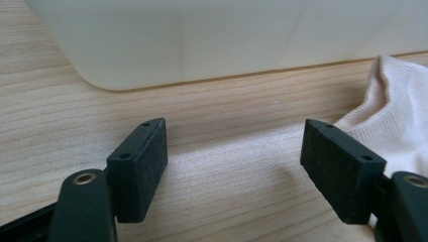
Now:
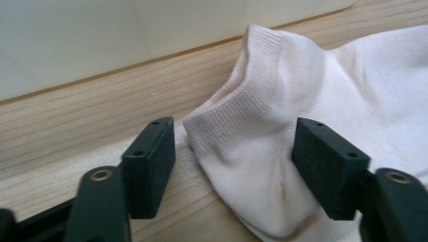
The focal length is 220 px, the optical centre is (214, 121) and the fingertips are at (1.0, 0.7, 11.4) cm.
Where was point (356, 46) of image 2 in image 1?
out of view
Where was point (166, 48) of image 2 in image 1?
[290, 62]
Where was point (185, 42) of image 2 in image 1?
[307, 59]
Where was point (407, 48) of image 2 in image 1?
out of view
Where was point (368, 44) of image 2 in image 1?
out of view
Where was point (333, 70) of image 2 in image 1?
out of view
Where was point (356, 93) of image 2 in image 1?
out of view
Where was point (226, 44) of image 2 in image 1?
[335, 67]
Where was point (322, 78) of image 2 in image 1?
out of view
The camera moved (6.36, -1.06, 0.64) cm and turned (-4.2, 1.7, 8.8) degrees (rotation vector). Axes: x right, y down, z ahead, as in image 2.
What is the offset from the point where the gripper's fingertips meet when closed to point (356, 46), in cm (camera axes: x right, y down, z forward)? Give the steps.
Same point in image 1: out of view, so can't triangulate
Estimated depth ≈ 12.1 cm
Right of the camera = (x − centre x) × depth ÷ focal length = (356 − 214) × 12.1 ÷ 220 = 7.8 cm
Down from the camera = (y − centre y) × depth ÷ focal length = (46 − 121) × 12.1 ÷ 220 = -4.1 cm
Offset = (right, down, depth) − fingertips = (7.8, -4.1, 12.1) − (1.0, 0.7, 11.4) = (6.8, -4.8, 0.7) cm
Between the fingers? no
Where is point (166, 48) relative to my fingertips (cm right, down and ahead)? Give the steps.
Same point in image 1: (290, 62)
Lens distortion: small
Without the rotation = (290, 62) rotated by (4.2, -1.7, -8.8) degrees = (273, 34)
Shift in x = 273 − 166 = 107 px
Pixels from centre = 273 − 214 = 59 px
Depth = (focal length × move right − pixels from centre × move ahead) ÷ shift = (220 × 6.36 − 59 × 0.64) ÷ 107 = (1399.2 − 37.76) ÷ 107 = 1361.44 ÷ 107 = 12.7 cm
Right of the camera = (x − centre x) × depth ÷ focal length = (166 − 214) × 12.7 ÷ 220 = -2.8 cm
Down from the camera = (y − centre y) × depth ÷ focal length = (48 − 121) × 12.7 ÷ 220 = -4.2 cm
Offset = (right, down, depth) − fingertips = (-2.8, -4.2, 12.7) − (1.0, 0.7, 11.4) = (-3.8, -4.9, 1.3) cm
Between the fingers? no
